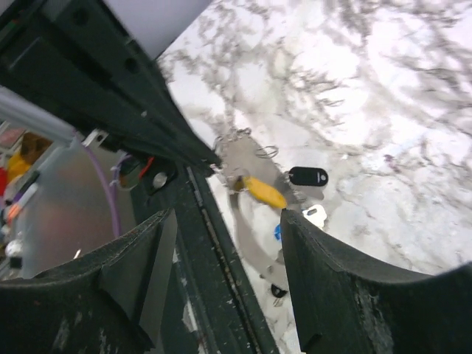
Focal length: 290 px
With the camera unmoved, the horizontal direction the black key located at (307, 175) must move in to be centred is left.
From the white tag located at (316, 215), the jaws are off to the left as seen in the photo.
